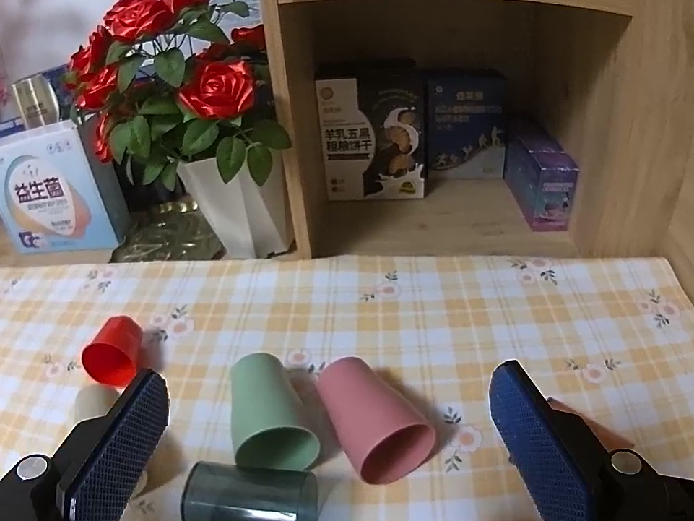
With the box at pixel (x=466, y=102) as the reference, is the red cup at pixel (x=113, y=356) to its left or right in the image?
left
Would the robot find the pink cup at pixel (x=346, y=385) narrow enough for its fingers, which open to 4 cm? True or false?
False.
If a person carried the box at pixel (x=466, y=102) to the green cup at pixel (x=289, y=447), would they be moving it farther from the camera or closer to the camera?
closer
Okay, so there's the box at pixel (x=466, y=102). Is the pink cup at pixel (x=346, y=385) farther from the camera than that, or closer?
closer
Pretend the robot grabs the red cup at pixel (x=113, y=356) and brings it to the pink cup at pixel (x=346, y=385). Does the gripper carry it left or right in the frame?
right
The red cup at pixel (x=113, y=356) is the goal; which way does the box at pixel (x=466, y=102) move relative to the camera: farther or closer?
closer
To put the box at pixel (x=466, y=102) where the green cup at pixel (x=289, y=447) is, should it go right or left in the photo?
left
